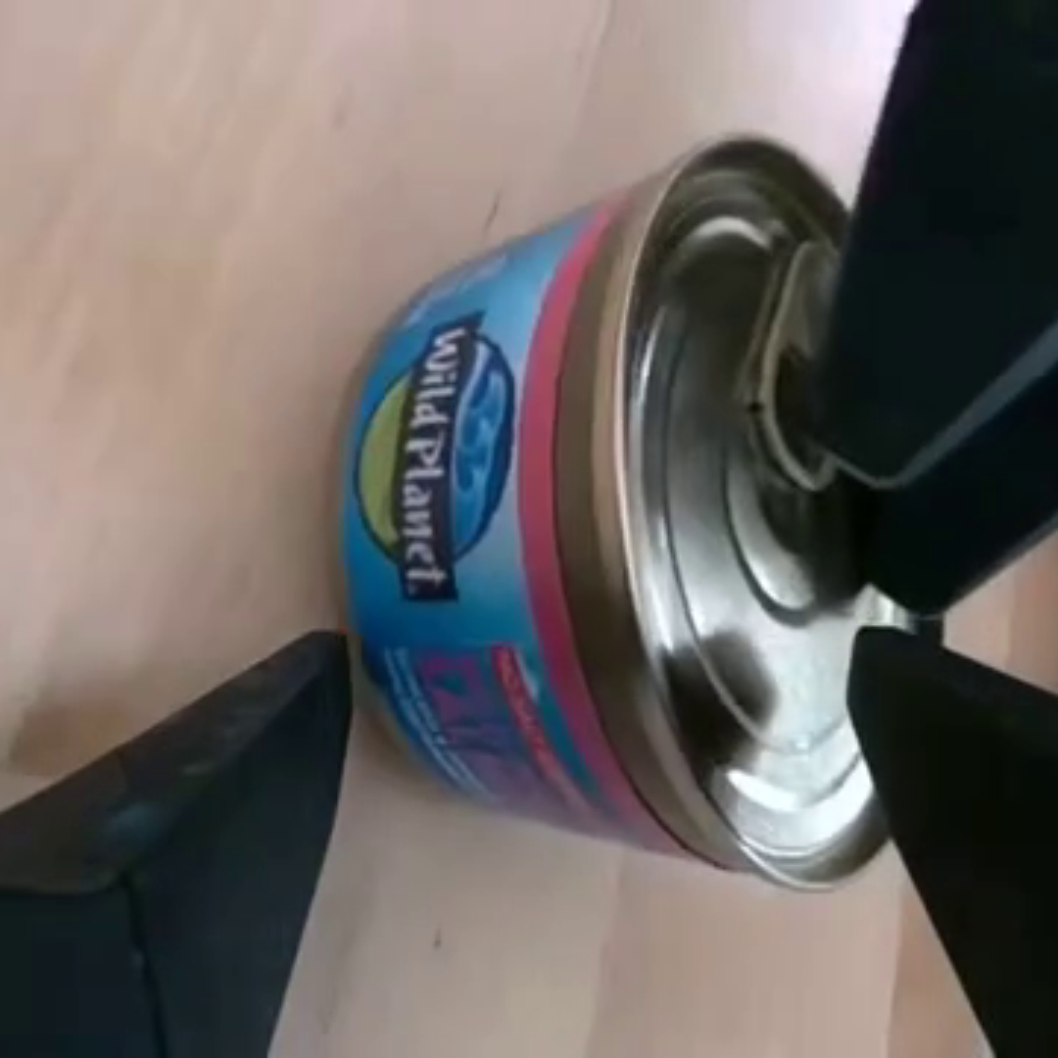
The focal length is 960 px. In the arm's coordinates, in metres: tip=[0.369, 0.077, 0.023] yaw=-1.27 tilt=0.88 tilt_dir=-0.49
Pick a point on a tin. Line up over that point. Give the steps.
Tin: at (577, 574)
Where the gripper would land: (590, 690)
Offset right in the picture ≈ -0.016 m
Offset up in the picture ≈ 0.010 m
Picture right, in the arm's axes = (cos(yaw), sin(yaw)) = (cos(-1.27), sin(-1.27)) = (0.296, -0.955)
Picture up, in the arm's axes = (-sin(yaw), cos(yaw)) = (0.955, 0.296)
Move = offset right * picture right + offset up * picture up = -0.016 * (0.296, -0.955) + 0.010 * (0.955, 0.296) = (0.005, 0.018) m
Goal = tip + move = (0.369, 0.077) + (0.005, 0.018) = (0.374, 0.095) m
Distance to move = sqrt(0.005^2 + 0.018^2) = 0.019 m
Lined up before moving (within 0.02 m)? 0.019 < 0.02, so yes
